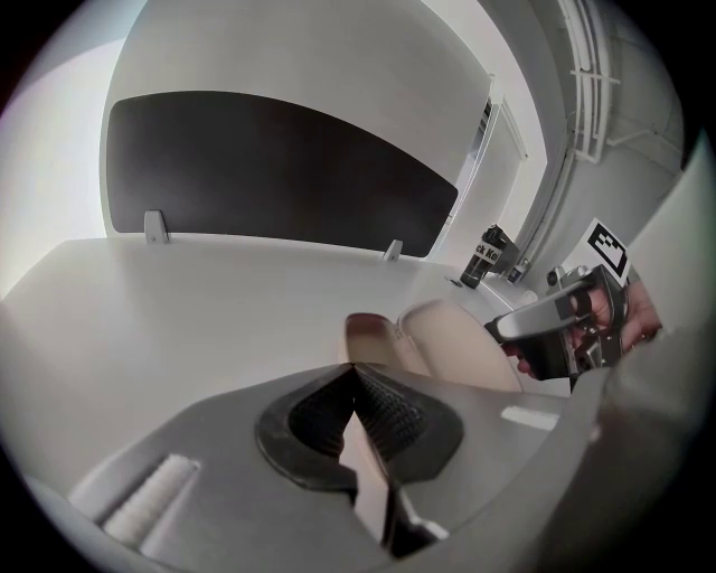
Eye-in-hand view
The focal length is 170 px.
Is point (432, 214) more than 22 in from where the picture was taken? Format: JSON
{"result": false}
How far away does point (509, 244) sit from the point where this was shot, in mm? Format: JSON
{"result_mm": 827}
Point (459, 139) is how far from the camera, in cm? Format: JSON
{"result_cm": 53}
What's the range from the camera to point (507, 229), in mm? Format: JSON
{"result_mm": 1108}
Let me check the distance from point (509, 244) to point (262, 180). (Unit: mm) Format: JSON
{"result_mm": 1257}
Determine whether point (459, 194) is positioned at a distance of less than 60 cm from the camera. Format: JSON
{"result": false}
